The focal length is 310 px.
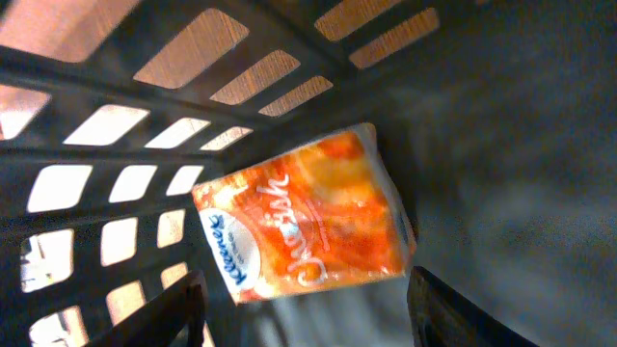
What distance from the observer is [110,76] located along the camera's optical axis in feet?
0.21

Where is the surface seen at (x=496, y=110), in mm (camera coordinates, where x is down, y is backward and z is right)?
(-21, -104, 63)

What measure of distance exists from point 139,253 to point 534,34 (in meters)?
0.16

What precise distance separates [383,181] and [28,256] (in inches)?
4.54

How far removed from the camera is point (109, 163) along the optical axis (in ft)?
0.33

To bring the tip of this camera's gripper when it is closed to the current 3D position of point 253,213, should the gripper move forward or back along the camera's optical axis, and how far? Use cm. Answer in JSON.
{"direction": "forward", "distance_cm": 1.9}

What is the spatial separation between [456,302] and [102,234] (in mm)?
119

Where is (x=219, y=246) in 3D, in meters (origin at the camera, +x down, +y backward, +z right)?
(0.028, -0.123, -0.035)

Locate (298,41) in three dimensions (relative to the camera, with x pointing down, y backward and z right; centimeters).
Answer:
(-3.3, -7.8, -0.3)

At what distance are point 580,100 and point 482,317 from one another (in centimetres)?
7.6

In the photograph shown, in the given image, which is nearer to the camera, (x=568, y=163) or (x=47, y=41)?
(x=47, y=41)

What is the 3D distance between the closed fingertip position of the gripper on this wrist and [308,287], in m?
0.02

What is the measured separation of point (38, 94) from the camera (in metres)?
0.06

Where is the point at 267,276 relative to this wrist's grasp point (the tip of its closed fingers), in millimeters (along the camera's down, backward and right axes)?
(5, -22, -15)

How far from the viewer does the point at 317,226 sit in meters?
0.11

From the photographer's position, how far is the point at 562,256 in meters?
0.10

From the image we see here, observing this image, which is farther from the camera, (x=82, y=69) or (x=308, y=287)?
(x=308, y=287)

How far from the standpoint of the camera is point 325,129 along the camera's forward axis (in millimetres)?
125

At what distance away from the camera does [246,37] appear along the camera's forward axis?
0.07 m

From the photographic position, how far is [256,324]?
0.506ft

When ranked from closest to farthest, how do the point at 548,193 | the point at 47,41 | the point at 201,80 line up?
the point at 47,41 → the point at 201,80 → the point at 548,193

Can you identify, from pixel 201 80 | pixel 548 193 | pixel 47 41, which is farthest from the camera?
pixel 548 193

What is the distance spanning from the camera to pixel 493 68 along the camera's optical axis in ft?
0.34

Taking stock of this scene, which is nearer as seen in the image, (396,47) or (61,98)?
(61,98)

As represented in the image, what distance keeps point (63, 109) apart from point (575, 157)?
0.460 ft

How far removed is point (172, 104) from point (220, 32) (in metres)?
0.03

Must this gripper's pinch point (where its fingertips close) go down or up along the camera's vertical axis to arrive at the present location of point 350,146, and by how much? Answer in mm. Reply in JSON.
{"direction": "up", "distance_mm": 42}
